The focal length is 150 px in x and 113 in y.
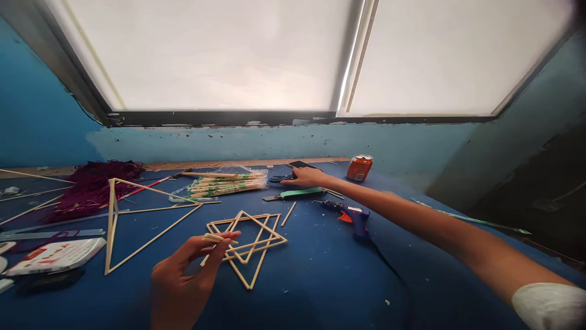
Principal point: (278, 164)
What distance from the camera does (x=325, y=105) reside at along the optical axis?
0.66 metres

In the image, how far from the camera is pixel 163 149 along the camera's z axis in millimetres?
688

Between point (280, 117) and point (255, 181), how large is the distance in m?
0.42

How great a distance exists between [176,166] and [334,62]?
0.88 metres

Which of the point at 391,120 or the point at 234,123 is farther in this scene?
the point at 391,120

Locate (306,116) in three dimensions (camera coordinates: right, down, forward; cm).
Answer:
(13.2, -30.0, 68.1)

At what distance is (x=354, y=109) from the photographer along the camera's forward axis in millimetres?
703

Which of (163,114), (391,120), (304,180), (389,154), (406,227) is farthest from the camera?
(389,154)

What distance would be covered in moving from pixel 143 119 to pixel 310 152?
0.78 metres

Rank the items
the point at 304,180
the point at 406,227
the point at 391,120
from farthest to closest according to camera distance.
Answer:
1. the point at 391,120
2. the point at 304,180
3. the point at 406,227

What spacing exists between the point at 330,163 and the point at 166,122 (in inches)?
29.78

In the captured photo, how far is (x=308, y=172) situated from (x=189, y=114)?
598mm

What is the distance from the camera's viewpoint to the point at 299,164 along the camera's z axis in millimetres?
645

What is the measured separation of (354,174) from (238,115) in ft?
1.87

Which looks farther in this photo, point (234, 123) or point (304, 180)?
point (234, 123)

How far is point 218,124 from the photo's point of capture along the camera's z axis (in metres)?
0.65

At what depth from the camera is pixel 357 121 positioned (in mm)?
724

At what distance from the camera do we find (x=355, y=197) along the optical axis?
31.5 centimetres

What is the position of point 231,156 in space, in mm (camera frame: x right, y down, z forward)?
(-239, -56, 742)

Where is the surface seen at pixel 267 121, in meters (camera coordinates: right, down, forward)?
(-0.050, -0.264, 0.668)

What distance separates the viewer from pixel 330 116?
0.70 metres

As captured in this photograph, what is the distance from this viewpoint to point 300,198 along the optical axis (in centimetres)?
41.3
